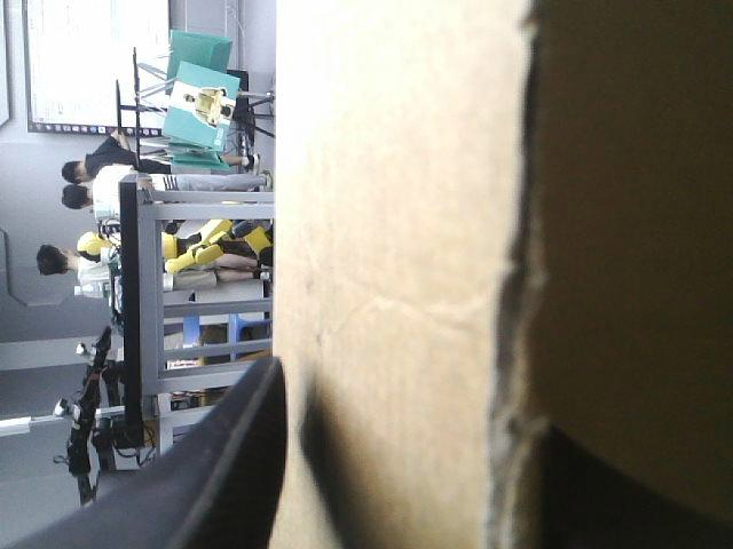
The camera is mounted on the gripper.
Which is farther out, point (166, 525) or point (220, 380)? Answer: Point (220, 380)
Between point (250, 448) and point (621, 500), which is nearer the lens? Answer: Point (621, 500)
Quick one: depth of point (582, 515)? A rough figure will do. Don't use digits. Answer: Six centimetres
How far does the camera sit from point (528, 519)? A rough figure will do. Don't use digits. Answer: Seven centimetres
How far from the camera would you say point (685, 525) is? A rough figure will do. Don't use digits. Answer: Six centimetres
